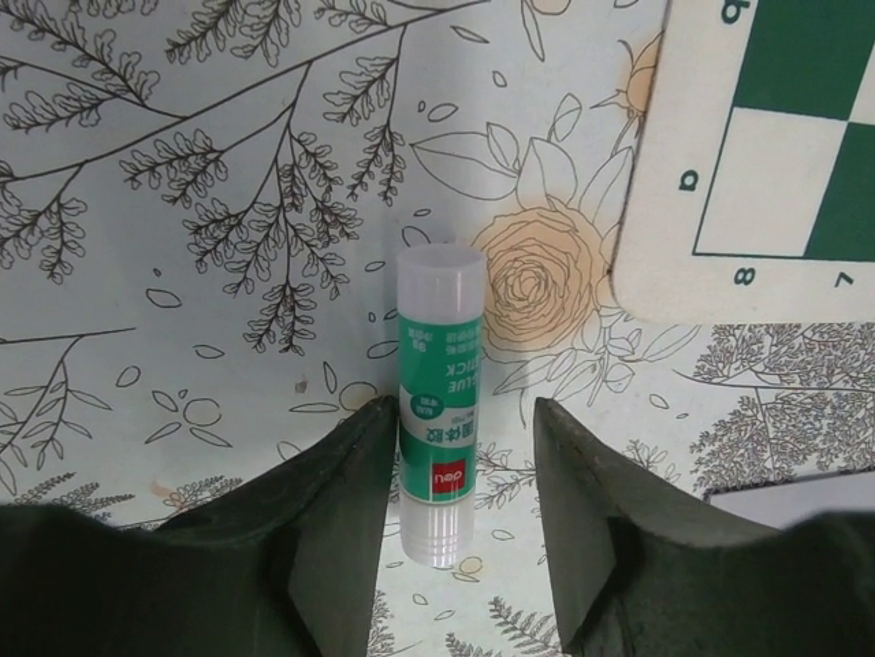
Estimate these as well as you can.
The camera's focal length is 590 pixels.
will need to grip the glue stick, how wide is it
17 millimeters
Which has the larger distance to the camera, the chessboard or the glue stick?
the chessboard
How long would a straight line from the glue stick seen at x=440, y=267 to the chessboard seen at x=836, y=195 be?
117 millimeters
